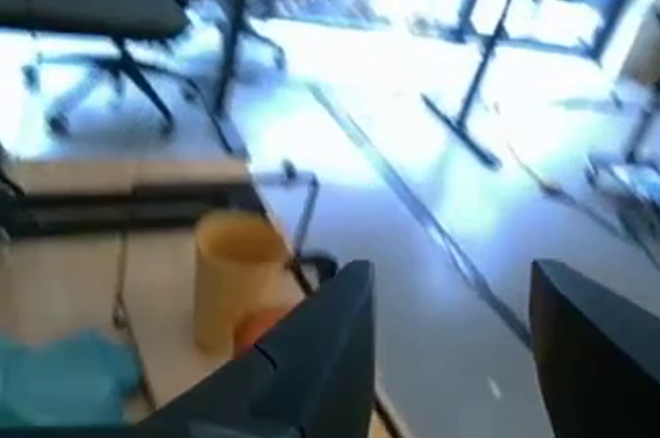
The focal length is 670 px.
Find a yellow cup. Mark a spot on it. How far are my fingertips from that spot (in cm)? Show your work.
Where the fingertips would meet: pixel (462, 285), depth ≈ 10.9 cm
Yellow cup: pixel (242, 252), depth ≈ 67.6 cm
Forward = object depth − fingertip depth = 67.6 − 10.9 = 56.7 cm
Right of the fingertips ≈ -16.8 cm
Down from the fingertips ≈ 6.3 cm
Distance = √(forward² + right² + down²) = √(56.7² + (-16.8)² + 6.3²) = 59.5 cm
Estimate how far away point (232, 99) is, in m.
3.150
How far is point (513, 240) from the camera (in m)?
2.882
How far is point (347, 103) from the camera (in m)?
3.541
